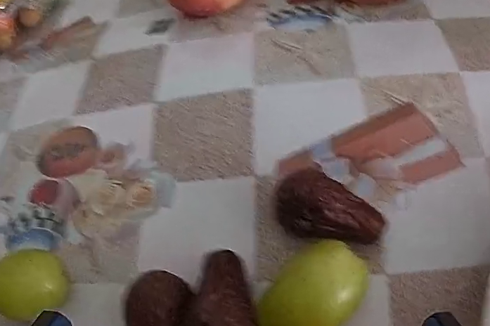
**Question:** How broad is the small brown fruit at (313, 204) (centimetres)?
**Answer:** 2.9 cm

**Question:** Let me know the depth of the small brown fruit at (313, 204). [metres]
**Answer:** 0.200 m

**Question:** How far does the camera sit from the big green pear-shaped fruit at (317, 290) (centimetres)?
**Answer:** 17.6 cm

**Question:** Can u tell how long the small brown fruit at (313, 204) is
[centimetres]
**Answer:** 5.2 cm

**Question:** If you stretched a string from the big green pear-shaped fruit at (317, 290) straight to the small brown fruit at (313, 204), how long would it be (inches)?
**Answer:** 1.7 in

